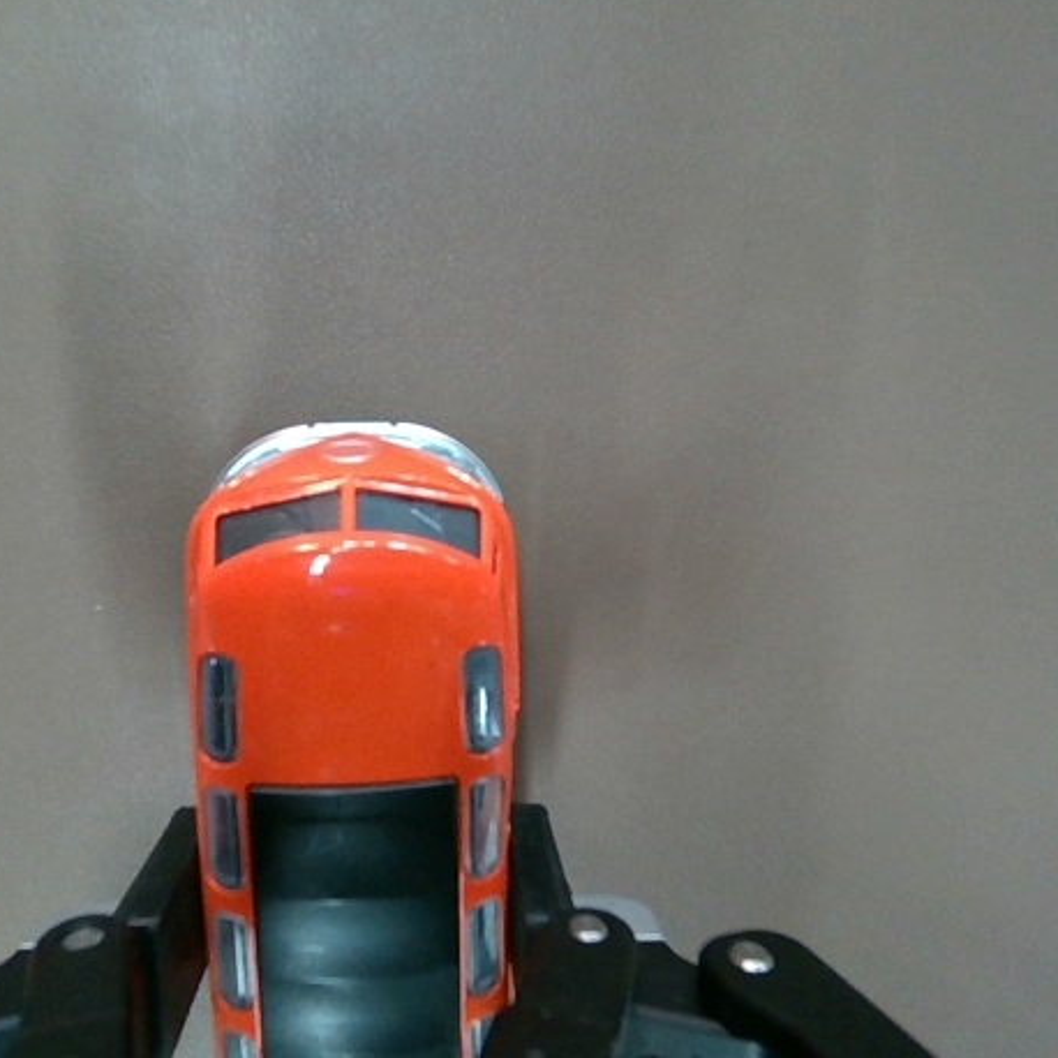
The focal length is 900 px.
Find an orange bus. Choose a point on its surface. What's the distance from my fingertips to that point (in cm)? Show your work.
Where the fingertips would meet: pixel (362, 852), depth ≈ 16.4 cm
Orange bus: pixel (352, 567), depth ≈ 11.2 cm
Forward = object depth - fingertip depth = 11.2 - 16.4 = -5.2 cm
Right of the fingertips ≈ 0.2 cm
Down from the fingertips ≈ -5.6 cm
Distance = √(forward² + right² + down²) = √((-5.2)² + 0.2² + (-5.6)²) = 7.6 cm
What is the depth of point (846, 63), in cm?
15.6
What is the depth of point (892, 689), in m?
0.172
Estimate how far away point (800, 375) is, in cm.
16.3
